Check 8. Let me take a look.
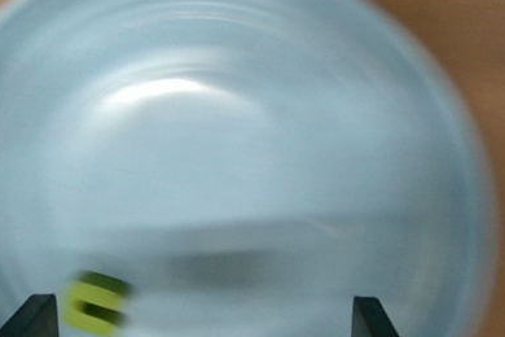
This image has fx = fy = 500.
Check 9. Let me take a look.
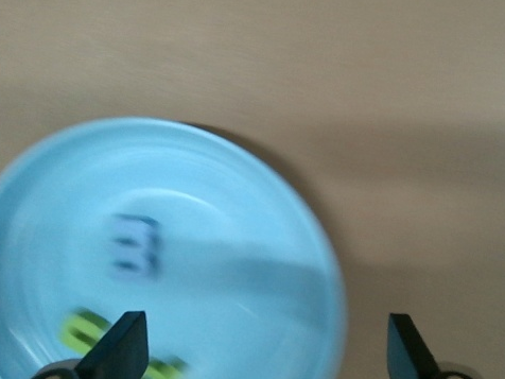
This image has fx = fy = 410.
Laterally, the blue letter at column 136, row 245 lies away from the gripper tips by 77 mm left.
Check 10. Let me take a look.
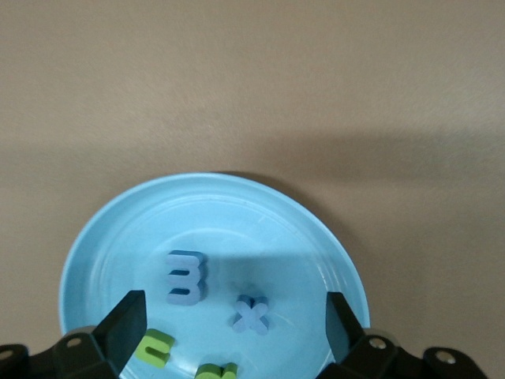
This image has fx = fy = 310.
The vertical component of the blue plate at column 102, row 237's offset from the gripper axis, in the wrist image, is 30 mm up.
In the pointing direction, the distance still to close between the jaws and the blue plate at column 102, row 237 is 39 mm.
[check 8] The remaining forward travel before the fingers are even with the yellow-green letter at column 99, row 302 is 31 mm.
